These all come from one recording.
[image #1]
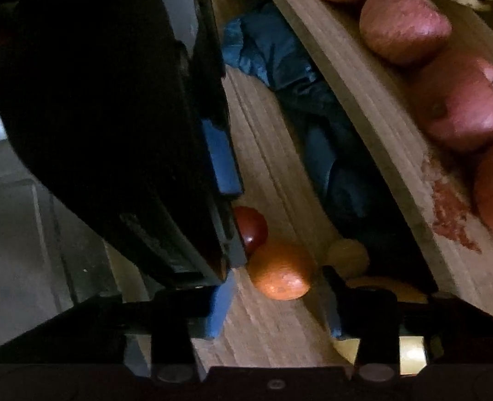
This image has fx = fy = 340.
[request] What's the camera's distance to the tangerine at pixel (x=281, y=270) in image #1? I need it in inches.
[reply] 6.4
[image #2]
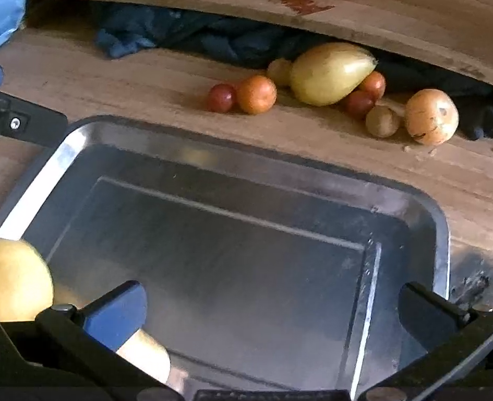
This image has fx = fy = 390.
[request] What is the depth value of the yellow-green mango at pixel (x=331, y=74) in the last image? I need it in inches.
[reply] 11.3
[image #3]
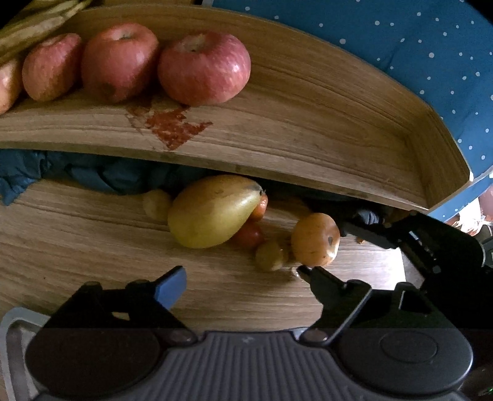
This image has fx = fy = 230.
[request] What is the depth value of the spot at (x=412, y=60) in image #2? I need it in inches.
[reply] 11.9
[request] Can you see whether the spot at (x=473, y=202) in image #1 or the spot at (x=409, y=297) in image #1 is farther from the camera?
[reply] spot at (x=473, y=202) in image #1
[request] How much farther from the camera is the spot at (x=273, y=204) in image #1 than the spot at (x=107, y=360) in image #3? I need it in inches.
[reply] 6.6
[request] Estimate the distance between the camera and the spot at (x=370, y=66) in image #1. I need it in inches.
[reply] 8.1
